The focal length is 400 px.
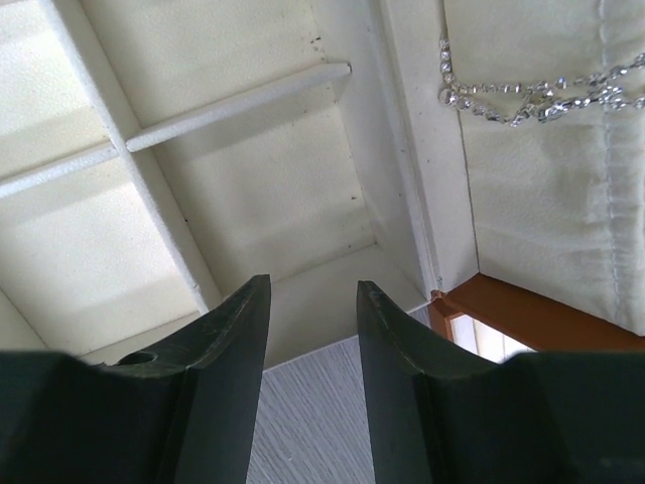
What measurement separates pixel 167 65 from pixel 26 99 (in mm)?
53

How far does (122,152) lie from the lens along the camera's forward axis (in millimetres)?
128

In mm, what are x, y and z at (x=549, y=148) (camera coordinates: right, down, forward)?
(61, -25, 106)

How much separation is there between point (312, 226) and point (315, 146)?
0.037 m

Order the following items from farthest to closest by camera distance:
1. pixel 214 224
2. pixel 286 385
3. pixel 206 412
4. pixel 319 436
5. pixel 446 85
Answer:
pixel 319 436 → pixel 286 385 → pixel 214 224 → pixel 446 85 → pixel 206 412

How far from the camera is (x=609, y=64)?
3.25 inches

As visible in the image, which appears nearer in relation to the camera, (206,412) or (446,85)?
(206,412)

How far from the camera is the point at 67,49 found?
4.51 inches

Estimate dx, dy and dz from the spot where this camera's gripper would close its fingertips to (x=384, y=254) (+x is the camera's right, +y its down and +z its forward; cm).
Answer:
(3.1, -1.2, 3.5)

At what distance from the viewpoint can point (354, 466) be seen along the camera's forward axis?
264 mm

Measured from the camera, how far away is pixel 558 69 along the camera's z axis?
0.301 feet

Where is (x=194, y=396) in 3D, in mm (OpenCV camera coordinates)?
(-20, 24, 60)

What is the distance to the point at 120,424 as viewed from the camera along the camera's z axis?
0.045 m

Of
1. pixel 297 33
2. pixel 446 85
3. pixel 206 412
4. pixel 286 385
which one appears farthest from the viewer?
pixel 286 385

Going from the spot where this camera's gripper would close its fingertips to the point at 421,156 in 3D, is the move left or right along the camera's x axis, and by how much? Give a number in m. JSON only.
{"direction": "right", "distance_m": 0.034}

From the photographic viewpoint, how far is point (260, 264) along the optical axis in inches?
7.44

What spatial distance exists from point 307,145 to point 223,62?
47 mm

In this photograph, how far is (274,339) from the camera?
160 mm

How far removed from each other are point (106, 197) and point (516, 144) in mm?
154

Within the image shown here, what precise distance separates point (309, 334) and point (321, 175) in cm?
6.9

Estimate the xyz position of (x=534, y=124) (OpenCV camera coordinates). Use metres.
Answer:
(0.057, -0.032, 0.106)

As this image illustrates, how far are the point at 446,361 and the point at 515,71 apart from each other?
0.253 ft

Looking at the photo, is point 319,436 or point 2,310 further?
point 319,436

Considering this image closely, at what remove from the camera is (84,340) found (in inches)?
7.30

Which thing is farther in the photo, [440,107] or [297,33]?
[297,33]

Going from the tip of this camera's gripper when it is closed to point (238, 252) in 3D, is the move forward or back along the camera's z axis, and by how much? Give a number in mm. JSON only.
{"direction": "forward", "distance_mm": 35}

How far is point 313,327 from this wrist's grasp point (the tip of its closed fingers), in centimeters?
2.1
